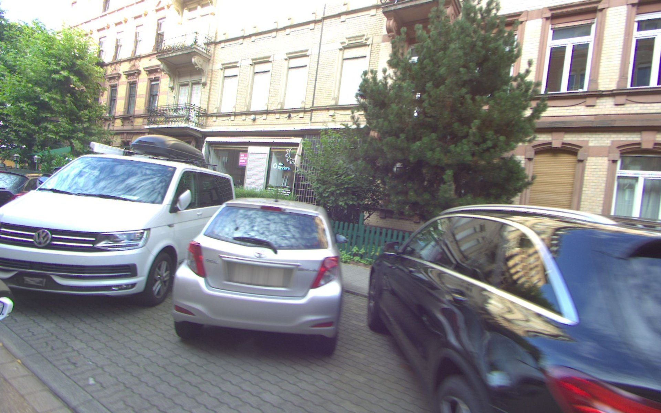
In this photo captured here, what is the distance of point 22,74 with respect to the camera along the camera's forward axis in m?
17.7

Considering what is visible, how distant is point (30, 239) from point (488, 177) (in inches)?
324

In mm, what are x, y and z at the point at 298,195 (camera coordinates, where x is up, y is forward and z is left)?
(797, 14010, 1373)

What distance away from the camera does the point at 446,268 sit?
92.7 inches

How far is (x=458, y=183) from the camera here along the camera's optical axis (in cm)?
849

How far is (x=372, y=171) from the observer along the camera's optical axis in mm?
8487

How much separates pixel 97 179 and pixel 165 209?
1949mm

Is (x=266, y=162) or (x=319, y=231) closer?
(x=319, y=231)

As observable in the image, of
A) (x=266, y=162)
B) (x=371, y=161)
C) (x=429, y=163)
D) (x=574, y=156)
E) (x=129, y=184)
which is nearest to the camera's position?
(x=129, y=184)

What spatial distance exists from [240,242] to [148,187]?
3618mm

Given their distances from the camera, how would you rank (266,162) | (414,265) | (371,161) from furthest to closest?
(266,162) > (371,161) > (414,265)

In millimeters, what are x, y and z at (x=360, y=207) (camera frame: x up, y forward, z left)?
(245, 10055, -845)

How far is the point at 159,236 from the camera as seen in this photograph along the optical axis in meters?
4.28

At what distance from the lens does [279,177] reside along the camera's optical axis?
51.9ft

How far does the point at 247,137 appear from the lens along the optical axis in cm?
1584

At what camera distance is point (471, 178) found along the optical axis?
8.31 metres

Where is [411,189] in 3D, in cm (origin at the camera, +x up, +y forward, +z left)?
(61, 820, -191)

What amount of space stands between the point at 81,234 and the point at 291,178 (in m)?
13.0

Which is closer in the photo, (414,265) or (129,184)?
(414,265)

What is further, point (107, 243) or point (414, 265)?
point (107, 243)

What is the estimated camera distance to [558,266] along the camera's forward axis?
155 cm

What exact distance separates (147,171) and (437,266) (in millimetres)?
6289

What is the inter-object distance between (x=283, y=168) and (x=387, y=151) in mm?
8667
